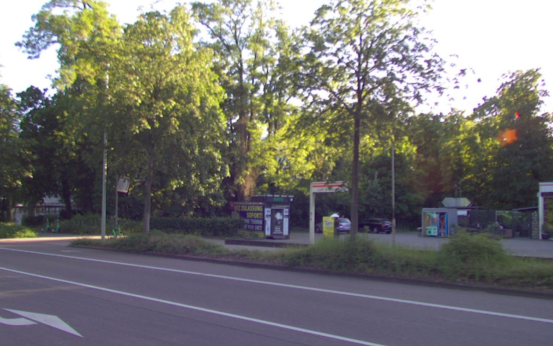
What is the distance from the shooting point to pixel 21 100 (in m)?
40.2

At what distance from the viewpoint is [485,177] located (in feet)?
190

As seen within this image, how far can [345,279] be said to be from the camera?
12193 mm

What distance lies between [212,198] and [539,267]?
28256 mm

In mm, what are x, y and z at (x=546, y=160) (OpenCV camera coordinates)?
(26886, -1157, 47948)

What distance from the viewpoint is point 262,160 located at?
45.0m

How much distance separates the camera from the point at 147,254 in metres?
18.1

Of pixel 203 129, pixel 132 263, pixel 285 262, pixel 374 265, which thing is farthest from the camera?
pixel 203 129

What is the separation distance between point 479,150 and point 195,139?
42572 mm

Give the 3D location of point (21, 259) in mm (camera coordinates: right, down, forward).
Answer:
(-8660, 2845, 14944)

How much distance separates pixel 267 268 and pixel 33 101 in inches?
1364

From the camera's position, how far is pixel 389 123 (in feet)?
48.7

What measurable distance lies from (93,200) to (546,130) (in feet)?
148

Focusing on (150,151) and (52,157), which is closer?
(150,151)

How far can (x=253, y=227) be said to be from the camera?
36.4m

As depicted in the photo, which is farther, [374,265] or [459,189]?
[459,189]

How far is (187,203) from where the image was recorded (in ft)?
120

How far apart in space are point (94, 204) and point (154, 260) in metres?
21.3

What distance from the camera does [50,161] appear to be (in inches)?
1473

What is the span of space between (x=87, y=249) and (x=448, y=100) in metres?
16.4

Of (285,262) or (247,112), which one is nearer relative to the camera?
(285,262)

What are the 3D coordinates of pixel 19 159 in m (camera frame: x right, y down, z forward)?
(-20.40, -1.04, 35.46)

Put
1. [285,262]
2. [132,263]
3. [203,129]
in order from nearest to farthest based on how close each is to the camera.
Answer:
1. [285,262]
2. [132,263]
3. [203,129]
